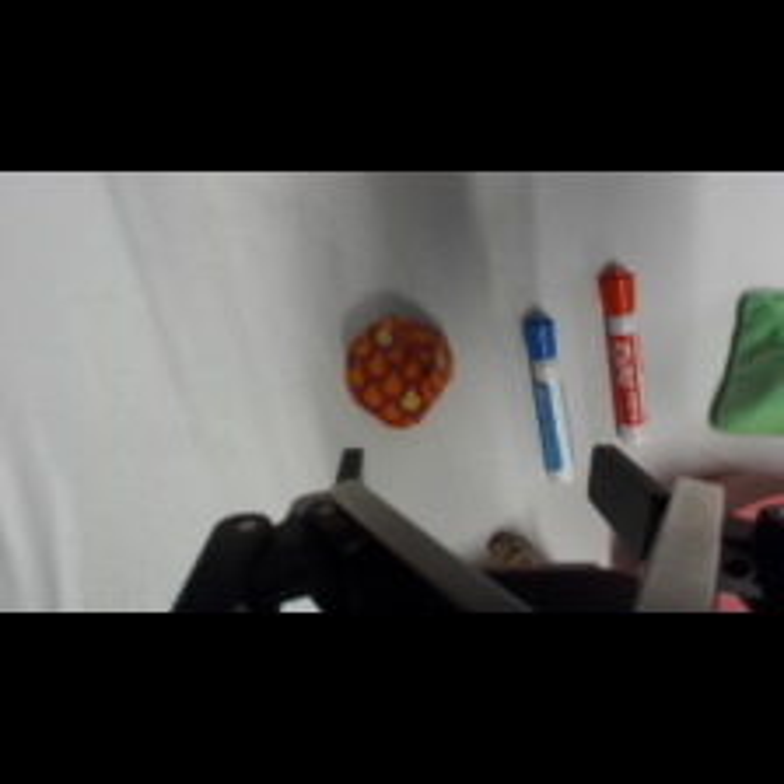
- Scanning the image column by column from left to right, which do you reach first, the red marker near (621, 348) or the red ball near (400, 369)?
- the red ball
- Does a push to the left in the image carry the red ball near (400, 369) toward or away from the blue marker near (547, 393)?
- away from
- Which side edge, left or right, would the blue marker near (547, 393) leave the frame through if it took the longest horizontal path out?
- left
